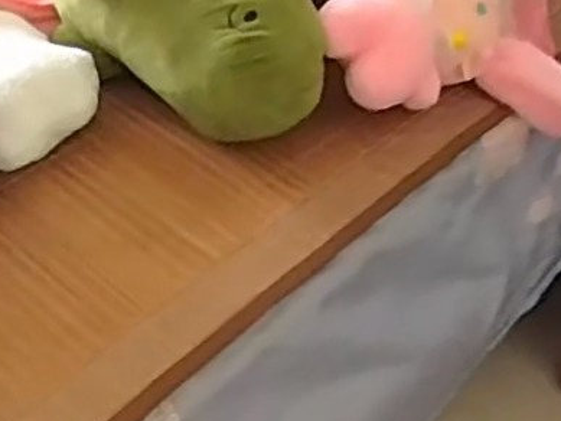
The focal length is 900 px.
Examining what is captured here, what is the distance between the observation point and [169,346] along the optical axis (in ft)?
2.049

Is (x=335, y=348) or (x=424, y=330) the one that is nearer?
(x=335, y=348)

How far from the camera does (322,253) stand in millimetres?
725

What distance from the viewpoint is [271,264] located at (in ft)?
2.293

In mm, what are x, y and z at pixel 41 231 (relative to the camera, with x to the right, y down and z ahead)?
(-188, 17, 693)

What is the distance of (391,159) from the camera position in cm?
80.7

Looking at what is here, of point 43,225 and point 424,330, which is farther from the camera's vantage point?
point 424,330

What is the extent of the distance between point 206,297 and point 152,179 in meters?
0.135

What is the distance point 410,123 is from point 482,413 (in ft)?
2.162

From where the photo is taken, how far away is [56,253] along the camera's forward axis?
68.1 cm

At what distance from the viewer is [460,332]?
2.877 ft

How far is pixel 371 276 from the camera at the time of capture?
0.769 meters

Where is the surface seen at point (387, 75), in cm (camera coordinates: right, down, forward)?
(9.4, -12.1, 81.7)

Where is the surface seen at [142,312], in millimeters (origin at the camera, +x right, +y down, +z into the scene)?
(-101, 73, 652)

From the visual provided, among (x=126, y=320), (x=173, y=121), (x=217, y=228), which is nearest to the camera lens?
(x=126, y=320)

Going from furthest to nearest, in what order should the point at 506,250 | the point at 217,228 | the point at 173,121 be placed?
the point at 506,250 → the point at 173,121 → the point at 217,228

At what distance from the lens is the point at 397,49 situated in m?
0.812

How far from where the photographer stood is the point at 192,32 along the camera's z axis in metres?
0.716

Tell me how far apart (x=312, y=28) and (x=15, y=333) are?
0.339 m

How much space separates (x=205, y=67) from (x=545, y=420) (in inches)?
33.50

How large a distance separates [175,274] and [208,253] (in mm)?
34

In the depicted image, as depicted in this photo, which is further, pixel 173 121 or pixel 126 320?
pixel 173 121

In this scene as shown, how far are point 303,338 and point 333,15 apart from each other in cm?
29.7
